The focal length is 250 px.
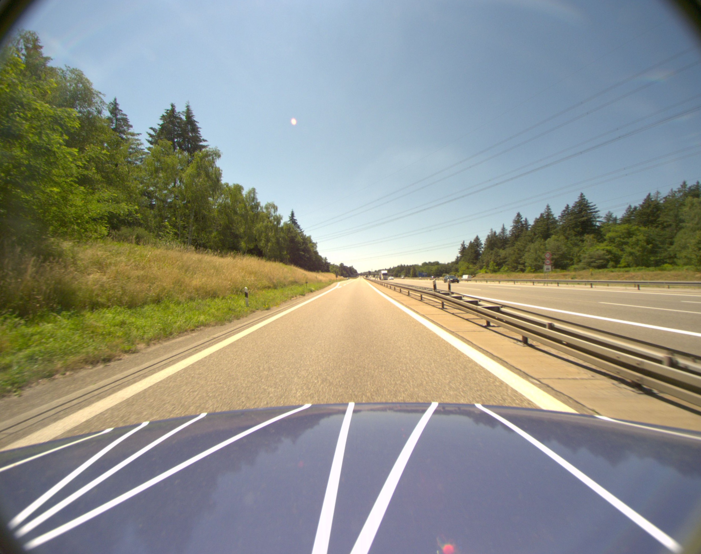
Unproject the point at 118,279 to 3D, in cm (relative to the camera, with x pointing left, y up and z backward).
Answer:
(724, 0, -765)

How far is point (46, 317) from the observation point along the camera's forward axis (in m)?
5.37

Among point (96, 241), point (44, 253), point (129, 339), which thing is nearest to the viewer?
point (129, 339)

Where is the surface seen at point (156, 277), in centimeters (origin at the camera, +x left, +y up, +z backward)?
(734, 9, -925)

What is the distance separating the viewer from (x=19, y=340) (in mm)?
4418

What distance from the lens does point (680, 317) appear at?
846 cm

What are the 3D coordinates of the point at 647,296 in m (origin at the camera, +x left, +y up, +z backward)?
(-18.28, -1.04, -15.24)

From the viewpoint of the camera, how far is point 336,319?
9.75m

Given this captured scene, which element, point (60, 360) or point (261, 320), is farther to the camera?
point (261, 320)

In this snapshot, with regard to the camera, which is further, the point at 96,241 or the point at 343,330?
the point at 96,241

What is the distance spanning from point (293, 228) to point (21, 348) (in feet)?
228

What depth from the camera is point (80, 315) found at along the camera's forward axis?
19.6 feet

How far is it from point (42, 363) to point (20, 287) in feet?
6.95

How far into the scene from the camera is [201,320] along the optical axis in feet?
27.4

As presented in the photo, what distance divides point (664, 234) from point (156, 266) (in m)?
129

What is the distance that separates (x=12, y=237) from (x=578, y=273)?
3599 inches

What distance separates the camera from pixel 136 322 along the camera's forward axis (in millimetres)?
6759

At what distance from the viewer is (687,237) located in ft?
163

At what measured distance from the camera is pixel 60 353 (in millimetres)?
4420

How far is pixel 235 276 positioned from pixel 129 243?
30.8 ft

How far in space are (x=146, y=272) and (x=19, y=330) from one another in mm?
4860

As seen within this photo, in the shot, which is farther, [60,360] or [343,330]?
[343,330]

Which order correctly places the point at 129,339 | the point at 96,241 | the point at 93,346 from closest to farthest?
the point at 93,346
the point at 129,339
the point at 96,241
